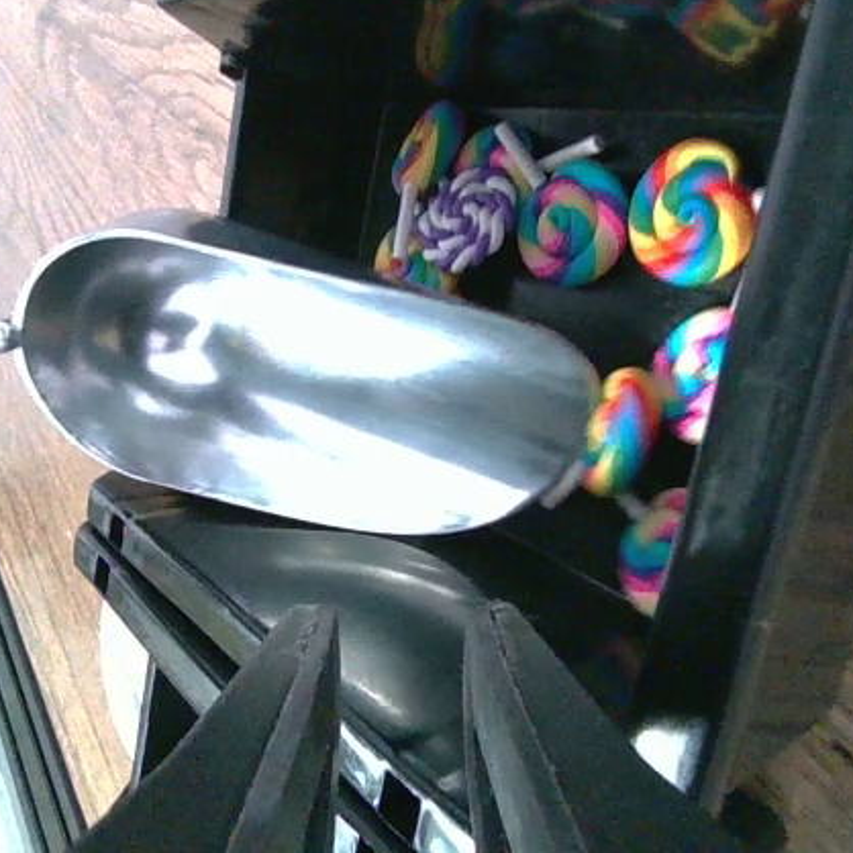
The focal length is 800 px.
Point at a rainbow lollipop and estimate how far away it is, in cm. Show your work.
Pixel: (688, 215)
Endpoints: (664, 153), (714, 280)
Size in pixels = sqrt((714 - 664)**2 + (280 - 153)**2) = 136 px
True size ~ 2.7 cm
Distance from the camera = focal length * true size / size in pixels = 800 * 2.7 / 136 = 15.9 cm
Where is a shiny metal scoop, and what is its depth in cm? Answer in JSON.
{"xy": [217, 358], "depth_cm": 16.6}
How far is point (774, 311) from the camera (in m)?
0.082
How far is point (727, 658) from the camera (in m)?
0.086
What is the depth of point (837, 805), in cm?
13.5
